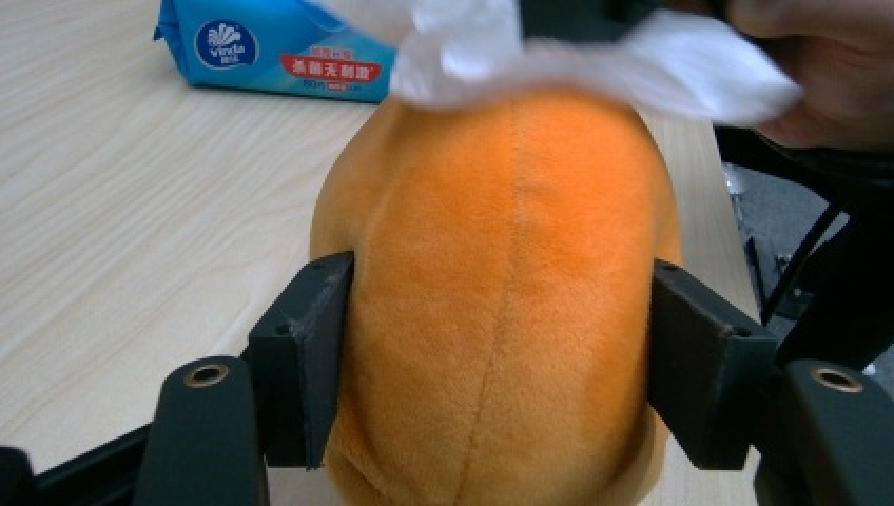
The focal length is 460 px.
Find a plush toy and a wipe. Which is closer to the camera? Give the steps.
Plush toy: at (494, 205), depth: about 7.2 cm
Wipe: at (684, 68), depth: about 9.6 cm
Compare the depths: 7.2 < 9.6
Closer to the camera: plush toy
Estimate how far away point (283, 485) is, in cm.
13.6
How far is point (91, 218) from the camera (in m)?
0.207
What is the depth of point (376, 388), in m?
0.074
